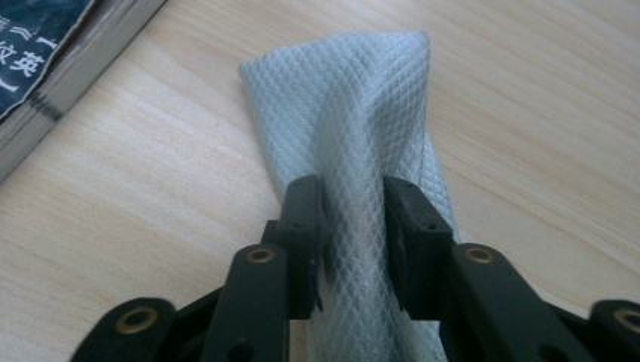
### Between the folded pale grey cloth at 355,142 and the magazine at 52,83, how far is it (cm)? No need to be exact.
That's roughly 10 cm.

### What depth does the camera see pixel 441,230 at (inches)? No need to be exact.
Approximately 3 in.

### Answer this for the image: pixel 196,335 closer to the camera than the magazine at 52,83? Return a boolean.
True

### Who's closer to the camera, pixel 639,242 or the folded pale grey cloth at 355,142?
the folded pale grey cloth at 355,142

